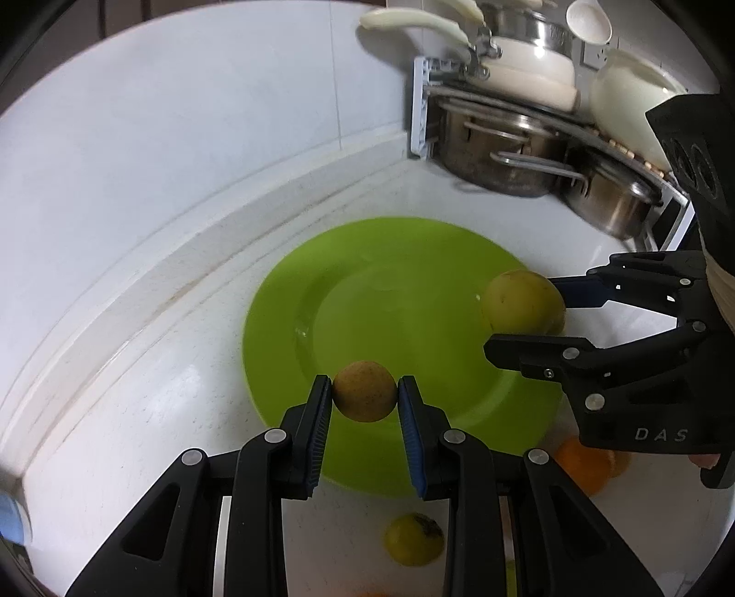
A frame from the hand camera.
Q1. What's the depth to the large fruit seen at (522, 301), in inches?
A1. 5 inches

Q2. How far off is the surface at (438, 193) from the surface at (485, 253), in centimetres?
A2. 14 centimetres

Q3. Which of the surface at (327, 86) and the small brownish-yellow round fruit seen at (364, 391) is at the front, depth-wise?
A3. The small brownish-yellow round fruit seen at (364, 391)

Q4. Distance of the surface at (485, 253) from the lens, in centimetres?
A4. 22 centimetres

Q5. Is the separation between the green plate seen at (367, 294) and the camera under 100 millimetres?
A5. No

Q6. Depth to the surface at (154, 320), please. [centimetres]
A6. 21 centimetres

